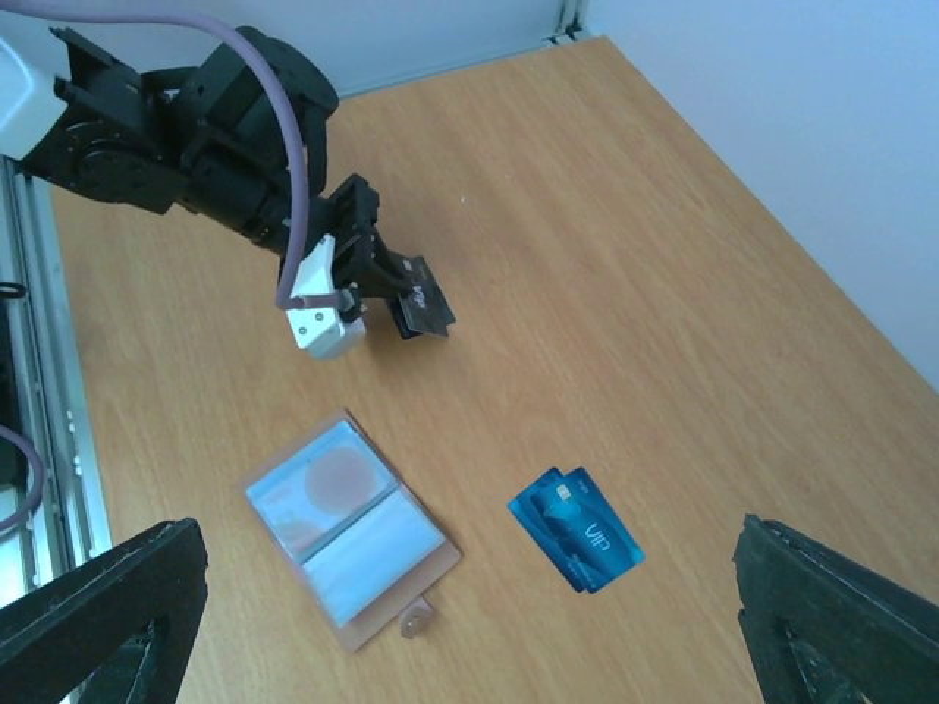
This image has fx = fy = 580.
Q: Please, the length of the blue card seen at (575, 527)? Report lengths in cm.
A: 9.3 cm.
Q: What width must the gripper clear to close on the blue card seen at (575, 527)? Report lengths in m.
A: 0.064 m.
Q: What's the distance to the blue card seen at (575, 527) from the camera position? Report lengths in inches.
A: 17.8 in.
